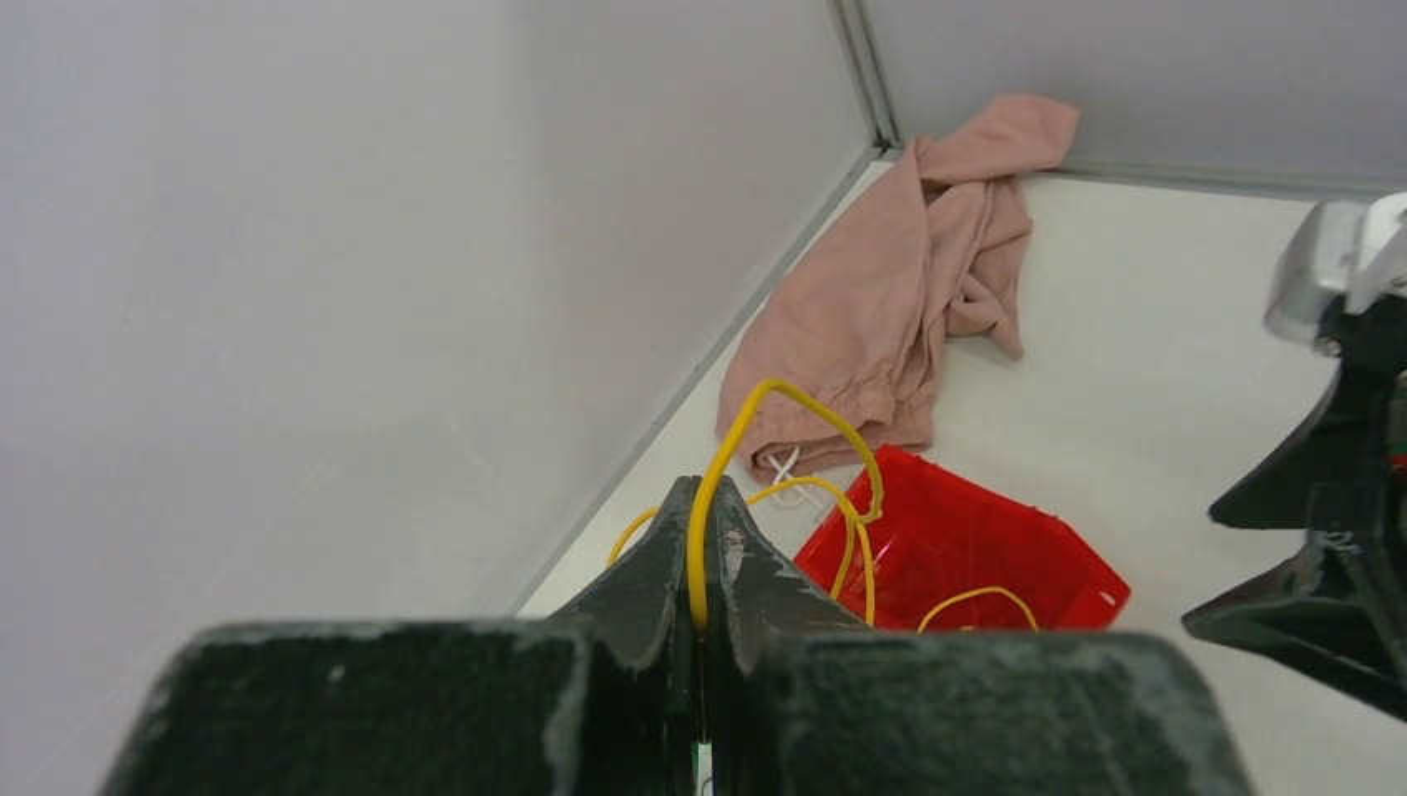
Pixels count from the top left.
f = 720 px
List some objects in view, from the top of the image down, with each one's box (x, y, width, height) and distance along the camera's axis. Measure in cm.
- pink cloth bag: [717, 95, 361, 386]; 68.0 cm
- red plastic box: [795, 446, 335, 184]; 55.0 cm

